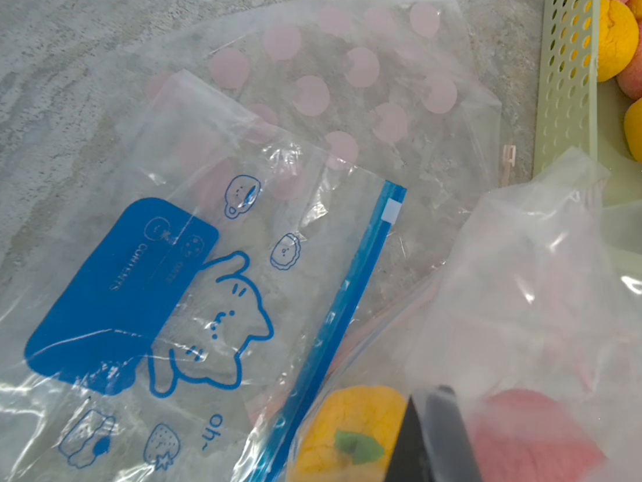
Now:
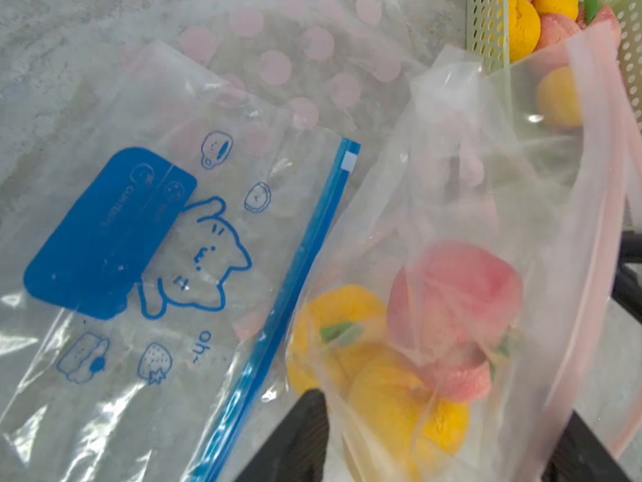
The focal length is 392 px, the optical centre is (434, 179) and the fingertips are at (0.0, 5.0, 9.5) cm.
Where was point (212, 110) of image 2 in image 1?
[239, 150]
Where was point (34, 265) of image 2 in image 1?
[37, 335]
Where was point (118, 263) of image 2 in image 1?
[128, 331]
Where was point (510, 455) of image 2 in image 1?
out of view
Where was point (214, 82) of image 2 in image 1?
[242, 116]
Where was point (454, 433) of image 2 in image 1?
out of view
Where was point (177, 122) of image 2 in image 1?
[200, 165]
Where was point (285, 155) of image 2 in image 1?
[319, 200]
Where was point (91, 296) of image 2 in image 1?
[96, 369]
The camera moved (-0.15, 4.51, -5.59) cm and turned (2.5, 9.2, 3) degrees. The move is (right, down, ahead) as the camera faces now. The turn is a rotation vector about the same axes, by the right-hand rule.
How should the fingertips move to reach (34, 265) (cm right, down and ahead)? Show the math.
Match in image 1: (37, 335)
Lens distortion: small
Corrected for the turn = (37, 335) rotated by (-2.5, -9.2, -3) degrees = (-117, 419)
Disparity in y = 419 − 265 = 154 px
Pixels from centre = 419 − 179 = 240 px
Depth = (focal length × move down − pixels from centre × move ahead) ÷ disparity = (392 × 4.51 − 240 × (-5.59)) ÷ 154 = (1767.92 − (-1341.6)) ÷ 154 = 3109.52 ÷ 154 = 20.2 cm
Right of the camera ≈ -20.7 cm
Down from the camera ≈ 4.1 cm
From the fingertips = (right, down, depth) − fingertips = (-20.7, 4.1, 20.2) − (0.0, 5.0, 9.5) = (-20.7, -0.9, 10.7) cm
Is that point where the fingertips would close? no
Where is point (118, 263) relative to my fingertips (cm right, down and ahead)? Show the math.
Match in image 1: (128, 331)
Lens distortion: small
Corrected for the turn = (128, 331) rotated by (-2.5, -9.2, -3) degrees = (14, 398)
Disparity in y = 398 − 263 = 135 px
Pixels from centre = 398 − 179 = 219 px
Depth = (focal length × move down − pixels from centre × move ahead) ÷ disparity = (392 × 4.51 − 219 × (-5.59)) ÷ 135 = (1767.92 − (-1224.21)) ÷ 135 = 2992.13 ÷ 135 = 22.2 cm
Right of the camera ≈ -17.9 cm
Down from the camera ≈ 4.4 cm
From the fingertips = (right, down, depth) − fingertips = (-17.9, 4.4, 22.2) − (0.0, 5.0, 9.5) = (-17.9, -0.6, 12.7) cm
Is that point where the fingertips would close? no
